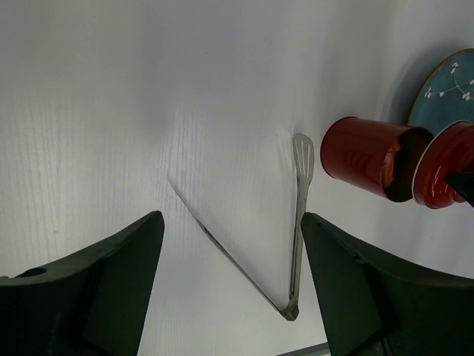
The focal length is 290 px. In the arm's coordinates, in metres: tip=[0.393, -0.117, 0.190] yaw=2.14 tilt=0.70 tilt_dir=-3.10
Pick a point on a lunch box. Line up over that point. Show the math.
Lunch box: at (360, 154)
Spot straight below the gripper: (170, 155)
Error right in the image ≈ 0.199 m
Error up in the image ≈ 0.001 m
Image right, in the arm's axes = (cos(yaw), sin(yaw)) = (cos(2.14), sin(2.14)) = (-0.539, 0.842)
Image up, in the arm's axes = (-sin(yaw), cos(yaw)) = (-0.842, -0.539)
Move = error right × image right + error up × image up = 0.199 × (-0.539, 0.842) + 0.001 × (-0.842, -0.539) = (-0.108, 0.167) m
Goal = tip + move = (0.393, -0.117) + (-0.108, 0.167) = (0.285, 0.050) m
Distance to move = √((-0.108)² + 0.167²) = 0.199 m
Already lined up (within 0.02 m)? 0.199 ≥ 0.02, so no
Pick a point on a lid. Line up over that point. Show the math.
Lid: at (444, 173)
Spot straight below the gripper: (170, 155)
Error right in the image ≈ 0.211 m
Error up in the image ≈ -0.001 m
Image right, in the arm's axes = (cos(yaw), sin(yaw)) = (cos(2.14), sin(2.14)) = (-0.539, 0.842)
Image up, in the arm's axes = (-sin(yaw), cos(yaw)) = (-0.842, -0.539)
Move = error right × image right + error up × image up = 0.211 × (-0.539, 0.842) + (-0.001) × (-0.842, -0.539) = (-0.113, 0.178) m
Goal = tip + move = (0.393, -0.117) + (-0.113, 0.178) = (0.280, 0.061) m
Distance to move = √((-0.113)² + 0.178²) = 0.211 m
Already lined up (within 0.02 m)? 0.211 ≥ 0.02, so no
